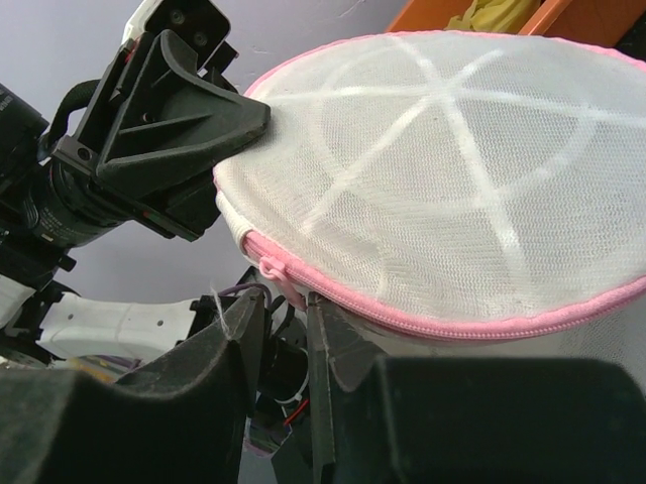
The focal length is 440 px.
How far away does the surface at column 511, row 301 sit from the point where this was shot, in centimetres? approx. 12.5 cm
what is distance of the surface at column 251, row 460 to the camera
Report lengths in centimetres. approx. 49.3 cm
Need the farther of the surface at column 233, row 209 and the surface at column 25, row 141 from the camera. the surface at column 25, row 141
